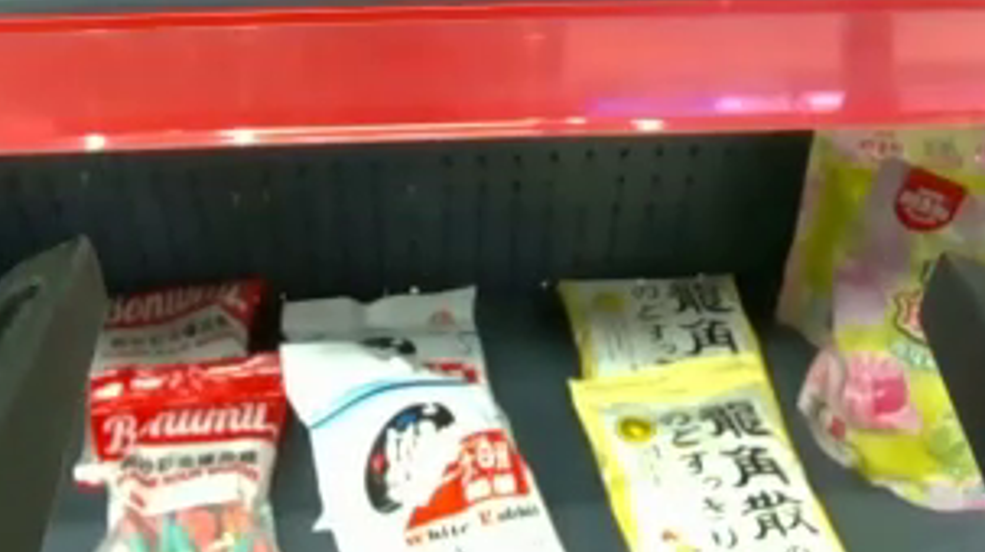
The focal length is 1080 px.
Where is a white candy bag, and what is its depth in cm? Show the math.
Position in the image: (437, 521)
Opposite edges: (325, 512), (518, 455)
Apparent span = sqrt((518 - 325)^2 + (512 - 455)^2) = 201 px
True span ≈ 11.3 cm
Depth = focal length * true span / apparent span = 1080 * 11.3 / 201 = 60.7 cm
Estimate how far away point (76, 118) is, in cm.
30.6
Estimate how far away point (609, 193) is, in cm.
70.6
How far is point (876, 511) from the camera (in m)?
0.648
